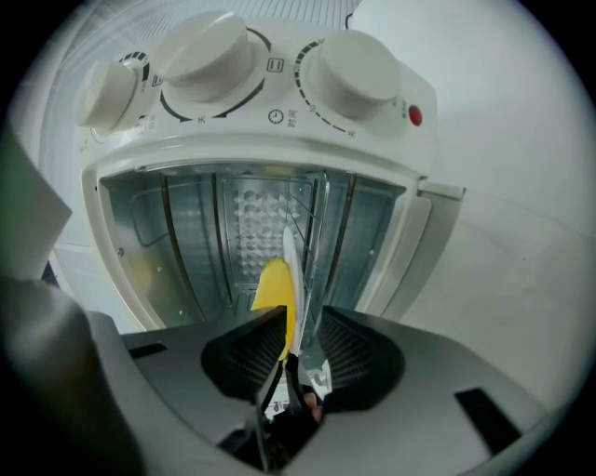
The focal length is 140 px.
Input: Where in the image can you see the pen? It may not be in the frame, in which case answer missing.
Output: missing
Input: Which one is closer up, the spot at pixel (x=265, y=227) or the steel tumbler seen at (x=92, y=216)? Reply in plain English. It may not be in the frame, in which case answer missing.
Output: missing
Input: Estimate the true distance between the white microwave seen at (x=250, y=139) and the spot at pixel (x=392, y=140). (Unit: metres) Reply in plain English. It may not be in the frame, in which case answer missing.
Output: Roughly 0.070 m.
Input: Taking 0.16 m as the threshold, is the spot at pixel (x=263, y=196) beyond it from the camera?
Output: yes
